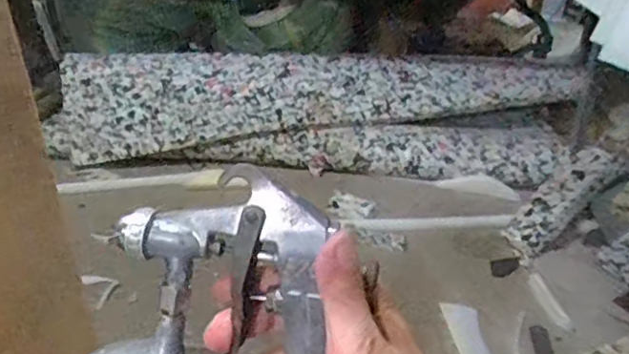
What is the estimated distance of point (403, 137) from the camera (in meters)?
1.777

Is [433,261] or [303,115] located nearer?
[433,261]

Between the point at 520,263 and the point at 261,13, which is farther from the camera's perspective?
the point at 261,13

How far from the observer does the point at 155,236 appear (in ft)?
0.983

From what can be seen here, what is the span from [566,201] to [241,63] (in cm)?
104.7

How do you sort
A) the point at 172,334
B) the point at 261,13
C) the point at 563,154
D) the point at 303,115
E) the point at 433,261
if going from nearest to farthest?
the point at 172,334 < the point at 433,261 < the point at 563,154 < the point at 303,115 < the point at 261,13

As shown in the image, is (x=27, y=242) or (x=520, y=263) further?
(x=520, y=263)

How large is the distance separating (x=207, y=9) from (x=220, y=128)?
538 mm

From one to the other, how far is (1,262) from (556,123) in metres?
1.655

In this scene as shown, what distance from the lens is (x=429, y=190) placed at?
1.744m

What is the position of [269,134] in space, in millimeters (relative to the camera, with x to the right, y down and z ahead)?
(-137, -131, 1806)

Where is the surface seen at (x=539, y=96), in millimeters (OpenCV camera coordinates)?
(689, -245, 1810)

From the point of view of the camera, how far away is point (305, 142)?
1811mm

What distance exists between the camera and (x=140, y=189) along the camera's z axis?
5.410ft

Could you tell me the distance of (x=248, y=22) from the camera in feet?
6.785

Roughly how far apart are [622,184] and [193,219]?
142.2cm

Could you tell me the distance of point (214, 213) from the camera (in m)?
0.301

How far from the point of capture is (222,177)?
1.682 meters

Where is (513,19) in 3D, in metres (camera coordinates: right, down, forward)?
(0.839, -0.666, 2.499)

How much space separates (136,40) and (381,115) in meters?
0.945

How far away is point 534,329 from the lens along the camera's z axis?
124.6cm

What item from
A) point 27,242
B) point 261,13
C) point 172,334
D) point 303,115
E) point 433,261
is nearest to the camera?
point 172,334

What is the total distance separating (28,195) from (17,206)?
0.013 meters
